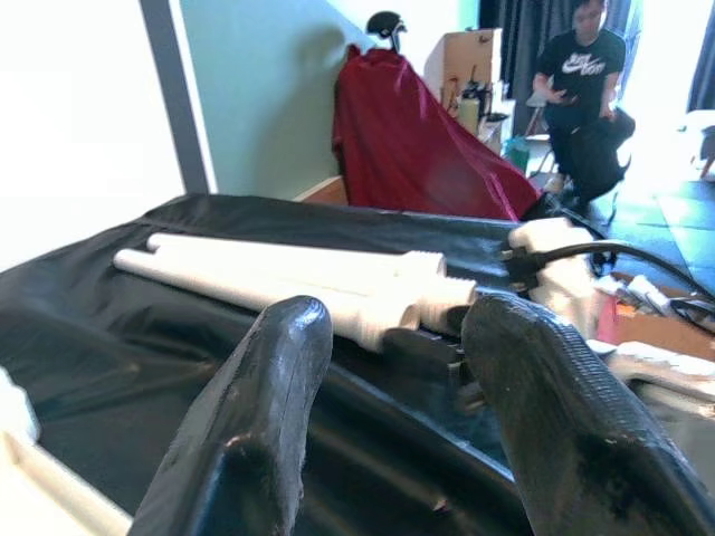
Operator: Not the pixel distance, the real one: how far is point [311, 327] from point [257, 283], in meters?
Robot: 0.390m.
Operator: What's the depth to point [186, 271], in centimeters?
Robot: 53.0cm.
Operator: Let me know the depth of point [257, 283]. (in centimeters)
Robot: 46.3cm.
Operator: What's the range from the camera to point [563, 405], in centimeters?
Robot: 6.5cm.
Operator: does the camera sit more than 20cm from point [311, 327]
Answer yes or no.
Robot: No.
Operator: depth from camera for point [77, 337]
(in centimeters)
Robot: 49.4cm.
